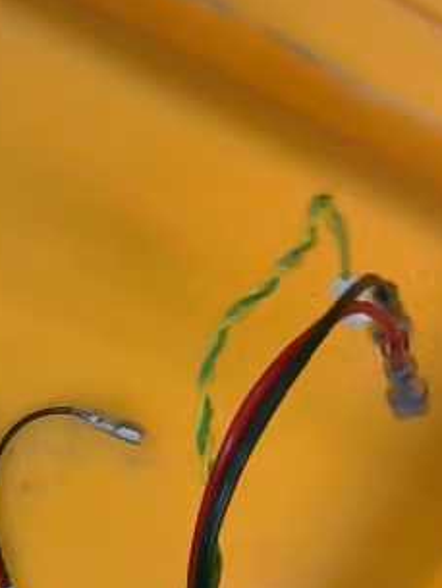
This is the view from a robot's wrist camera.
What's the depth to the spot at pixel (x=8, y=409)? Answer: 221 mm
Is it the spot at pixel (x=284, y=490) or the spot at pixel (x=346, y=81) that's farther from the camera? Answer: The spot at pixel (x=284, y=490)
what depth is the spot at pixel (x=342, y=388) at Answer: 224 mm
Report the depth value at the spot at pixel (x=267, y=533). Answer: 233 mm
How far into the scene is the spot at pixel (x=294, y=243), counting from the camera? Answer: 214 mm
